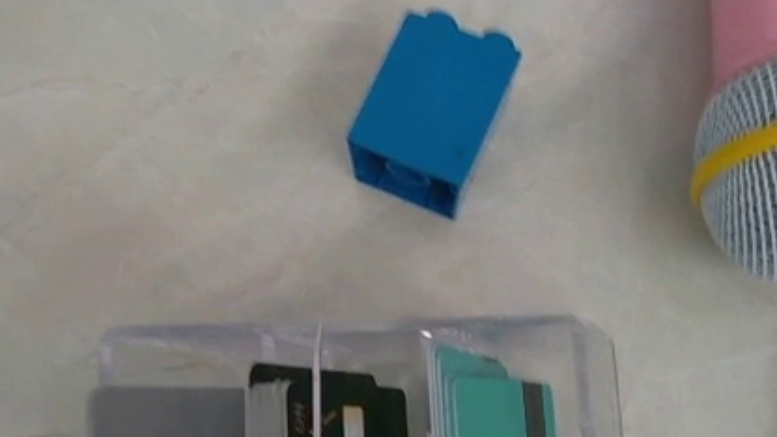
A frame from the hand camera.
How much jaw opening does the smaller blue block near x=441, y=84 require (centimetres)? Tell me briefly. It measures about 3.1 cm.
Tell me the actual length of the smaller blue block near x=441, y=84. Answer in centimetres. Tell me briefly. It's about 4.5 cm long.
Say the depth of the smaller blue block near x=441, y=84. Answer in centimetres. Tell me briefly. The camera is 18.3 cm from the smaller blue block near x=441, y=84.
